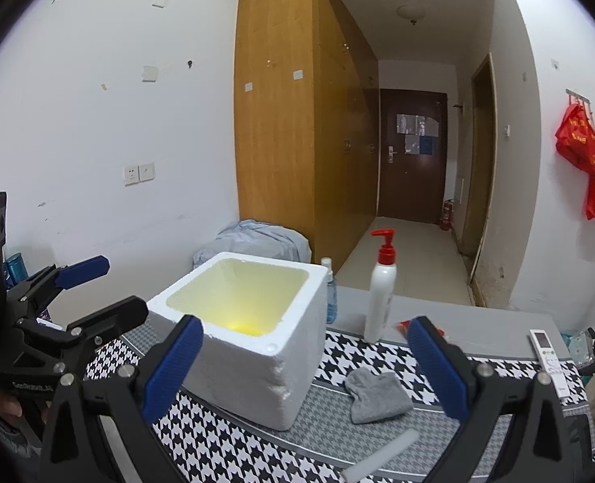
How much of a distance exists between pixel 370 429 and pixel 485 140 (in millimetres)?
2752

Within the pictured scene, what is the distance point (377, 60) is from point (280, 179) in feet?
9.848

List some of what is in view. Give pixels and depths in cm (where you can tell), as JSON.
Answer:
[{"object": "houndstooth mat", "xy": [345, 347], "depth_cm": 39.7}, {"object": "worktop", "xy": [503, 327], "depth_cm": 36.8}, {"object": "foam box", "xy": [244, 335]}]

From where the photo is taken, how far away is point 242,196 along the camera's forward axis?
5.628 feet

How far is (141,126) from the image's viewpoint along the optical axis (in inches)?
37.32

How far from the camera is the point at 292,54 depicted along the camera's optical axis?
1.192m

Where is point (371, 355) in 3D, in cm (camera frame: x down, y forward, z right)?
(19.1, 37.1, 12.4)

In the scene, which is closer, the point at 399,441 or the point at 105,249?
the point at 399,441

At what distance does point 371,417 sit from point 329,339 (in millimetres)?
180

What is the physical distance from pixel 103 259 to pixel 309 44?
60.51 inches

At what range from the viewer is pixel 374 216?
3734 mm

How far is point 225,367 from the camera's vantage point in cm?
22.1

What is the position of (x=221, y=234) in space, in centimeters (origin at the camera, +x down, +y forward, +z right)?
(-5.0, 160.7, -50.7)

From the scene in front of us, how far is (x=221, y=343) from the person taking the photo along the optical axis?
0.675 feet

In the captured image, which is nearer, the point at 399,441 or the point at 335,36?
the point at 399,441

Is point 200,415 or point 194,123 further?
point 194,123

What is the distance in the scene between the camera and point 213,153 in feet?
4.698

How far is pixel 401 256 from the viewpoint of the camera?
246.5 centimetres
